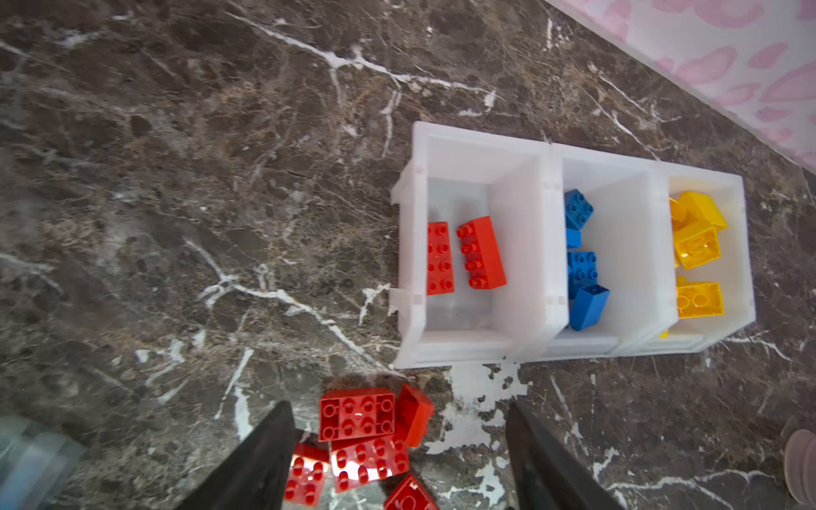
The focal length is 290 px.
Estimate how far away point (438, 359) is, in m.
0.243
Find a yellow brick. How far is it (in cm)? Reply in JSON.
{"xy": [698, 294], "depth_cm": 29.7}
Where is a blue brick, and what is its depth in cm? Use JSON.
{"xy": [582, 271], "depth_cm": 30.3}
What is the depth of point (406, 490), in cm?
24.4
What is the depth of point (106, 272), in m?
0.220
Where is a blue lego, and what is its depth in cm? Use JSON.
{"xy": [579, 209], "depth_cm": 31.4}
